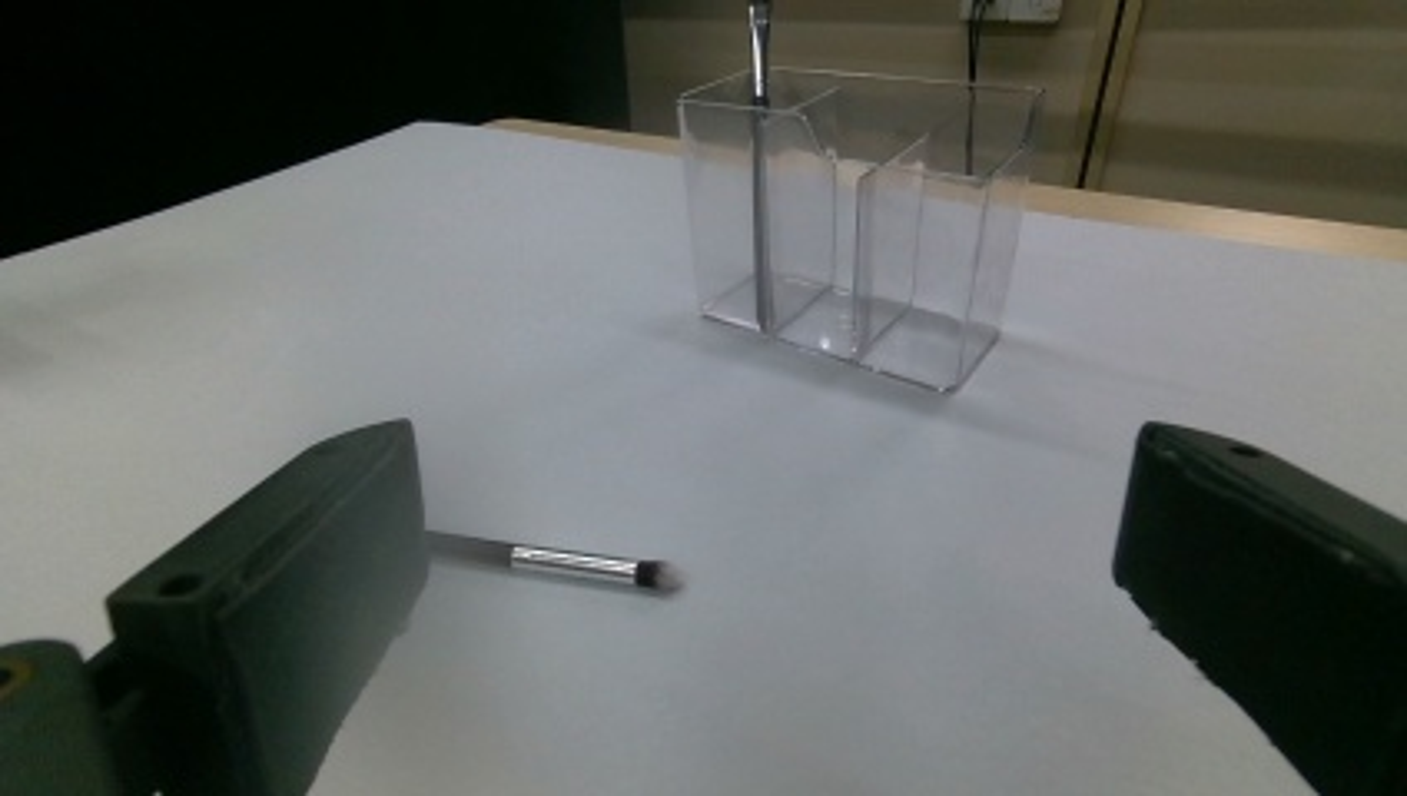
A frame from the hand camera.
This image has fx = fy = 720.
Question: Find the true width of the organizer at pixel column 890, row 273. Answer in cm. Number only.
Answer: 13.0

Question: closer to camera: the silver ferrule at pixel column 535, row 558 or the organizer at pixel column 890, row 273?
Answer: silver ferrule

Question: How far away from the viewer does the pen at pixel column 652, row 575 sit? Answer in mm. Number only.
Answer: 213

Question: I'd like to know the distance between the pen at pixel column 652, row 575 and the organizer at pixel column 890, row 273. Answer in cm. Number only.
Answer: 14.0

